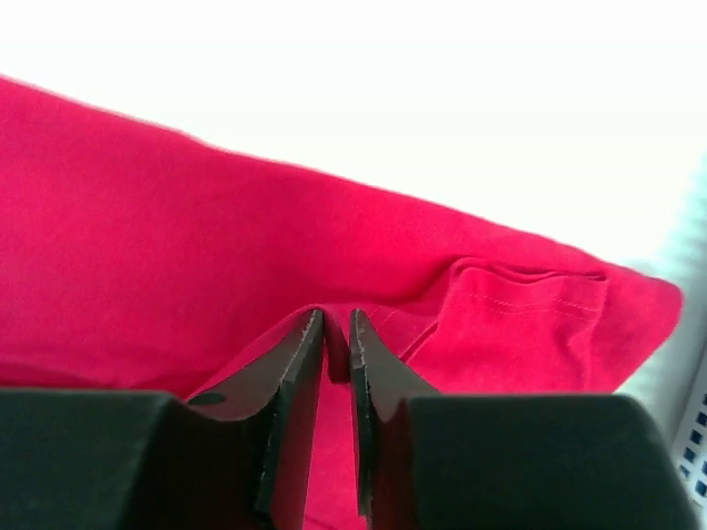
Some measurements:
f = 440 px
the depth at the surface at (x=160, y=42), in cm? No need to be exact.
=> I'd estimate 18 cm.
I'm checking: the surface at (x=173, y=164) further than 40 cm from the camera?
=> no
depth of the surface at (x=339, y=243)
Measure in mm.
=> The surface at (x=339, y=243) sits about 203 mm away.
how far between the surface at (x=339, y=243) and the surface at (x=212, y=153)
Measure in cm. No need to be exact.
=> Estimated: 7 cm.
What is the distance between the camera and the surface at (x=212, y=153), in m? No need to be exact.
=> About 0.19 m from the camera.
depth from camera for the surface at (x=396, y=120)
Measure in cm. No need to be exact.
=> It's 20 cm away.
